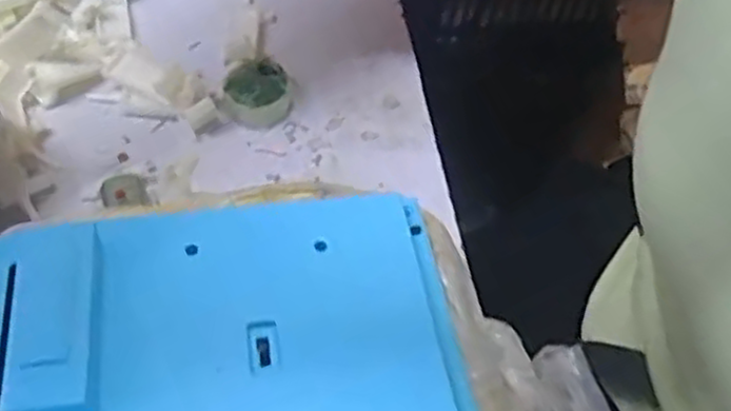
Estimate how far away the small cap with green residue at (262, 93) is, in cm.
38.2
